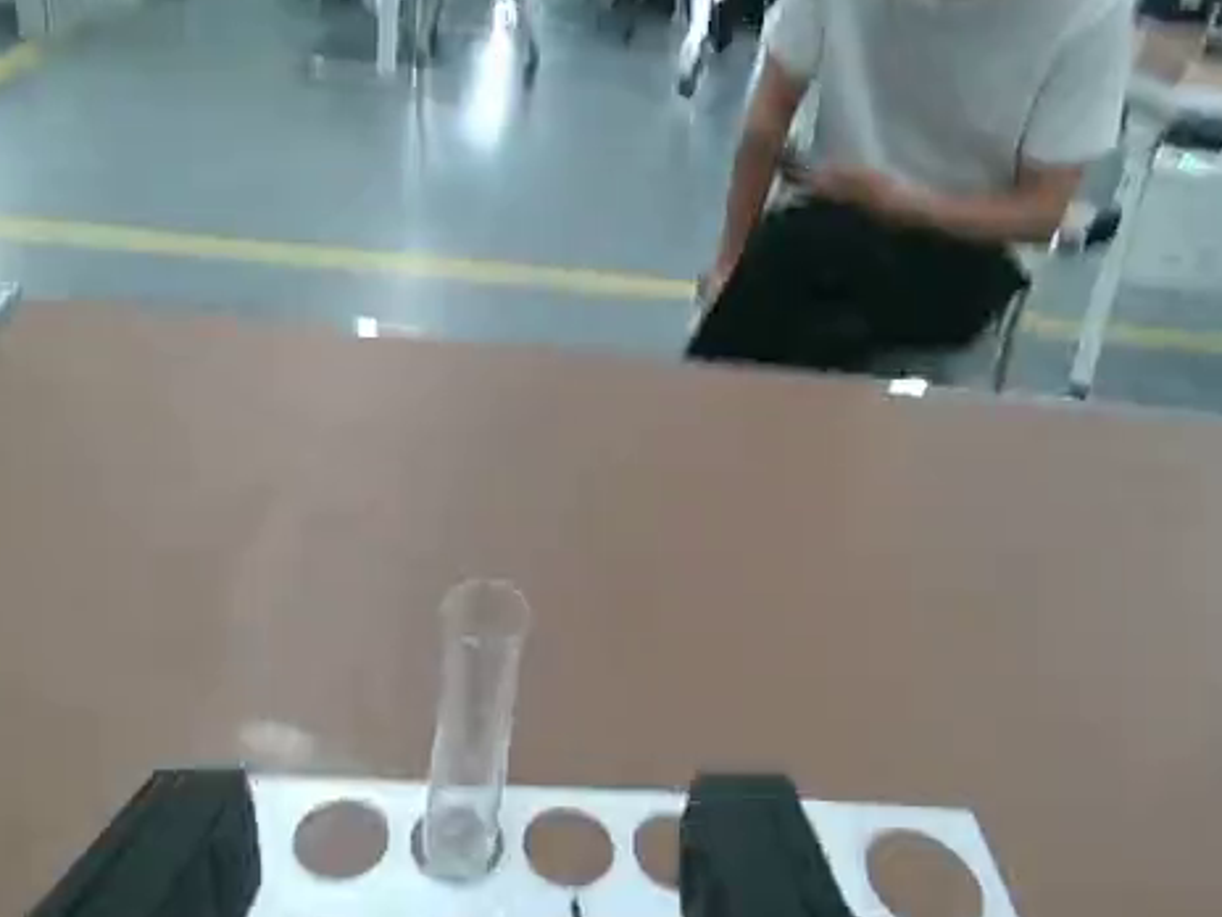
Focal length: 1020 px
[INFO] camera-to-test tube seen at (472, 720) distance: 9 in
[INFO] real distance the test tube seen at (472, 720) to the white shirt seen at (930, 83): 54 in
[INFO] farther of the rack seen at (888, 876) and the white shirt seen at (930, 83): The white shirt
